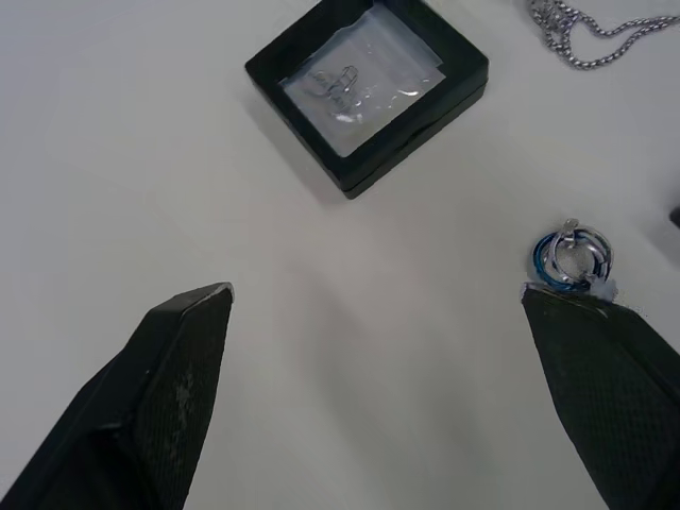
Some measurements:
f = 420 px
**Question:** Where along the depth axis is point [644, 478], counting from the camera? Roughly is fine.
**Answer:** roughly 6 centimeters

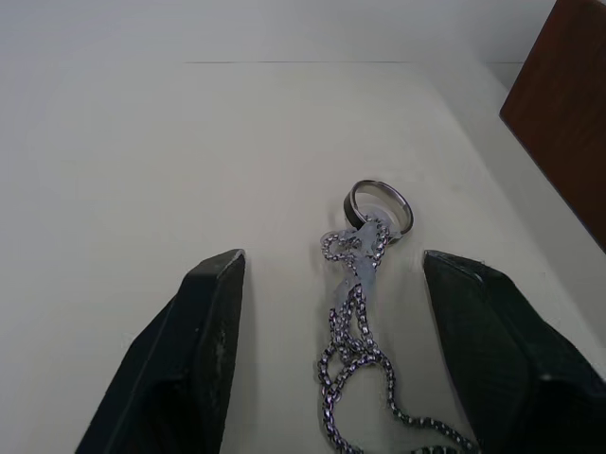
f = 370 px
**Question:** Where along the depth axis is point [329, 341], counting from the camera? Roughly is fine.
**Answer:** roughly 9 centimeters

